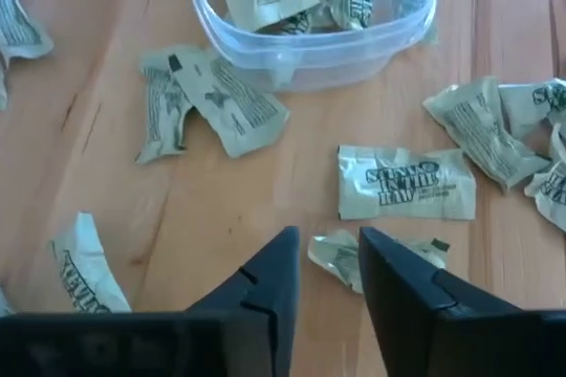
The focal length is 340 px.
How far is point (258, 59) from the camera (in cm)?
12.1
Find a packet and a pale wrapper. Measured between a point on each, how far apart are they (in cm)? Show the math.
Packet: pixel (397, 182), depth ≈ 15.0 cm
Pale wrapper: pixel (88, 281), depth ≈ 12.5 cm
Offset across the image ≈ 12.6 cm
Depth offset = 15.0 - 12.5 = 2.5 cm
Distance = sqrt(offset across the image^2 + depth offset^2) = sqrt(12.6^2 + 2.5^2) = 12.8 cm
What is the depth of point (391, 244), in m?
0.091
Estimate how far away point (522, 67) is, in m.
0.175
